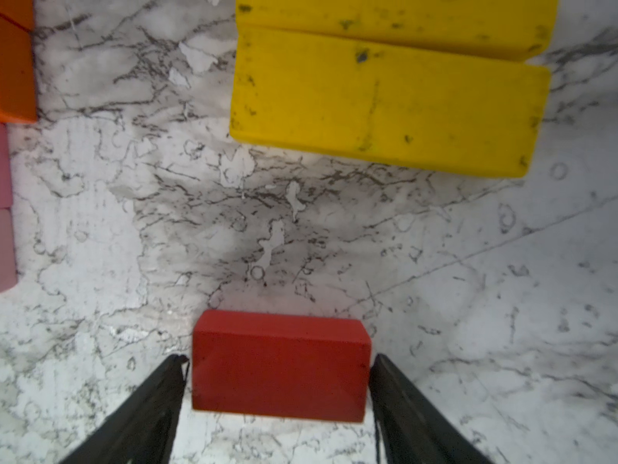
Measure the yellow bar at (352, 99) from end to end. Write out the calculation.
Physical size: about 9.0 cm
Opposite edges: (234, 83), (538, 125)
Apparent size = sqrt((538 - 234)^2 + (125 - 83)^2) = 307 px
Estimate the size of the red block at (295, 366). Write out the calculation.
Physical size: about 6.0 cm
Opposite edges: (193, 359), (369, 372)
Apparent size = sqrt((369 - 193)^2 + (372 - 359)^2) = 176 px
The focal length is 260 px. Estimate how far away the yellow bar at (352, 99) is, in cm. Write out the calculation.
Distance = focal length * physical size / apparent size = 260 * 9.0 / 307 = 7.6 cm
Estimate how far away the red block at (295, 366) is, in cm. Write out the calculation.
Distance = focal length * physical size / apparent size = 260 * 6.0 / 176 = 8.9 cm
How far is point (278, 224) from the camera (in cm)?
9.8
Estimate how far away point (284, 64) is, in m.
0.077
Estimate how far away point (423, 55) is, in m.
0.075
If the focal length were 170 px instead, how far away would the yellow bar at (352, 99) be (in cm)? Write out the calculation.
Distance = focal length * physical size / apparent size = 170 * 9.0 / 307 = 5.0 cm
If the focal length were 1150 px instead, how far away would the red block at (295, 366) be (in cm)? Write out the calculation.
Distance = focal length * physical size / apparent size = 1150 * 6.0 / 176 = 39.2 cm
